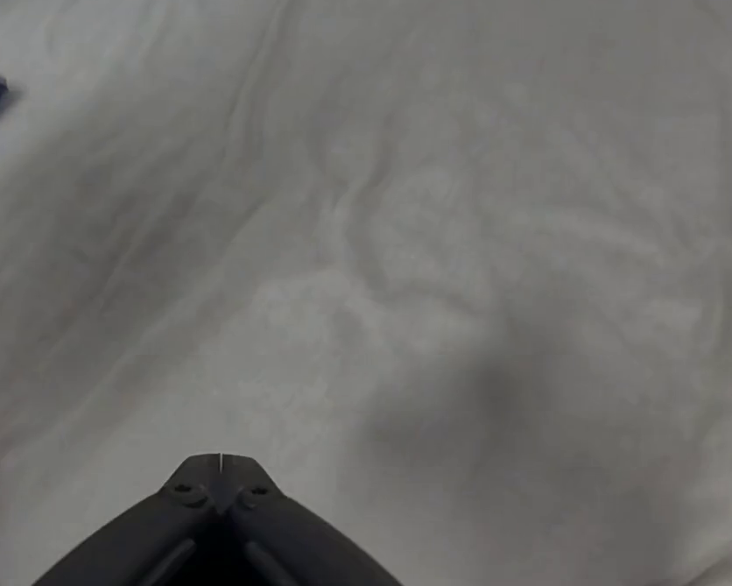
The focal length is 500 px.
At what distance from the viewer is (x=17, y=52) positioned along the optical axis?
1.414 feet

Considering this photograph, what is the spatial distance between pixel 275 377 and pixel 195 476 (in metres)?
0.15

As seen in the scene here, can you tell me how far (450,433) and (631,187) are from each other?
0.676ft

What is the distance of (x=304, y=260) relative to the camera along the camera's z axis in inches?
10.88

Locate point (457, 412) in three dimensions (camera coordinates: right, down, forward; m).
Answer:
(0.045, 0.056, 0.234)

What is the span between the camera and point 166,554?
0.06 meters

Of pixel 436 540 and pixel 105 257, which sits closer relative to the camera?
pixel 436 540

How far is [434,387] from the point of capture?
0.24m

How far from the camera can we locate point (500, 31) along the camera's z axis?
0.41 m

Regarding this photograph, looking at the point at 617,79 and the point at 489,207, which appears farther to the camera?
the point at 617,79

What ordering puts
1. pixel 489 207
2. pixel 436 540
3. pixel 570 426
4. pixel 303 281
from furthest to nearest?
1. pixel 489 207
2. pixel 303 281
3. pixel 570 426
4. pixel 436 540

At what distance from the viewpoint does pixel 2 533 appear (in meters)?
0.19

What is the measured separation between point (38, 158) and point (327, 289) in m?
0.27

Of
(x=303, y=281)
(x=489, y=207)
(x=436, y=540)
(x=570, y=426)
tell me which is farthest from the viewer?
(x=489, y=207)

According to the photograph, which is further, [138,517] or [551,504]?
[551,504]

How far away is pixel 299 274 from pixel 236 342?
0.05m

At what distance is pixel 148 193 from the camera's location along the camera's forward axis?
0.30 m

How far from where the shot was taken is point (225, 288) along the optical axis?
10.47 inches

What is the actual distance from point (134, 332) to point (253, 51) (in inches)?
10.94

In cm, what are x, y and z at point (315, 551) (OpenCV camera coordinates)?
(-0.6, 3.9, 7.0)

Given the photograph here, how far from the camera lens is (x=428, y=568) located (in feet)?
0.64

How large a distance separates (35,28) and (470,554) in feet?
2.25

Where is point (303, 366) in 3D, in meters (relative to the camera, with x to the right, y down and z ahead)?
(-0.030, 0.036, 0.244)
